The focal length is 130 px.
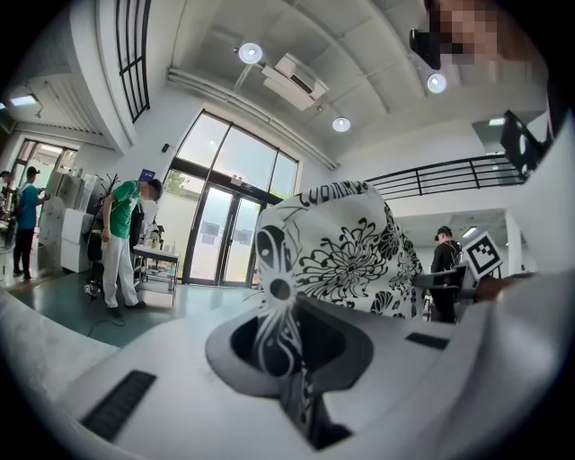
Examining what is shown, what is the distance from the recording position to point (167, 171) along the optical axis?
2318 mm

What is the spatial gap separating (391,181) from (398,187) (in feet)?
0.860

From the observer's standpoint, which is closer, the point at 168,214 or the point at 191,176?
the point at 168,214

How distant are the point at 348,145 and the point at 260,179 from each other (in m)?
3.784

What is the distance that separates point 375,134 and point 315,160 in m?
2.444

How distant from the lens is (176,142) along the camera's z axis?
2217 millimetres

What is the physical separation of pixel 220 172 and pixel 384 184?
4551 millimetres

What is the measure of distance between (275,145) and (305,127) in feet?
5.627

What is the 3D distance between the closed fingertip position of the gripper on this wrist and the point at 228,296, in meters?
2.995

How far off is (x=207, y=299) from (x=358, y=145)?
21.036 ft

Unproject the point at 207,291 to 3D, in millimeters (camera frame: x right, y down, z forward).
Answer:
(-1652, 1300, 2496)

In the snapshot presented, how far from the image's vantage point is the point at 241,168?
3.509 metres

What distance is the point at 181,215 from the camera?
257.6 cm

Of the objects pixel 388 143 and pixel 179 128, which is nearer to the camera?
pixel 179 128

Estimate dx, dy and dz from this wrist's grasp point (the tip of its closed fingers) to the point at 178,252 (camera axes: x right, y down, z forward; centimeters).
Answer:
(-236.8, 42.4, 238.5)

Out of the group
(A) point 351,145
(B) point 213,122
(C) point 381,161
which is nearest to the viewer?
(B) point 213,122

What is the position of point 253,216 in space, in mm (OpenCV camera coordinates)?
(-891, -393, 3663)

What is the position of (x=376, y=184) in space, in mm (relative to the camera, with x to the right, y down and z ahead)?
(2720, -1372, 3508)

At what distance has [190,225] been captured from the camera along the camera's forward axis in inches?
106.30

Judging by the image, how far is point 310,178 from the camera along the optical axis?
4.746 meters

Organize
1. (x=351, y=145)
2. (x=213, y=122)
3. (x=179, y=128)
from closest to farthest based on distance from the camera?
(x=179, y=128) < (x=213, y=122) < (x=351, y=145)

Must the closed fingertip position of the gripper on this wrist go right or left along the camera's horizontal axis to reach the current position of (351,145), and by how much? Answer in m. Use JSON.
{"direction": "right", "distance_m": 2.527}

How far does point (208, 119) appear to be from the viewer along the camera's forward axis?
289.4 centimetres

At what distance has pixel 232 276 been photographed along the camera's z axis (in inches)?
126.33

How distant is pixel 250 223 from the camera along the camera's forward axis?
3.594m

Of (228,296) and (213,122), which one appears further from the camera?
(213,122)

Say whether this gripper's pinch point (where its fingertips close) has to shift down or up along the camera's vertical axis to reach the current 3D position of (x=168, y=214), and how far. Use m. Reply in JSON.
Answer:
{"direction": "up", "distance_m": 0.404}
